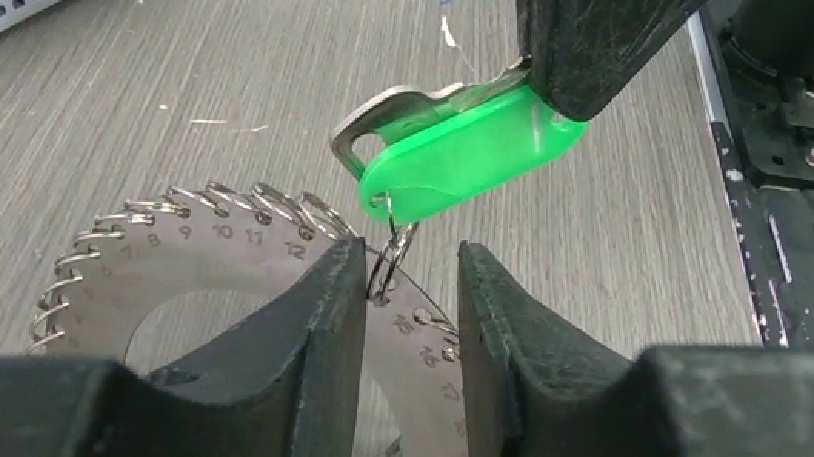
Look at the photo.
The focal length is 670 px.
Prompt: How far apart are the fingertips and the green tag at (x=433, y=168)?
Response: 3.4 centimetres

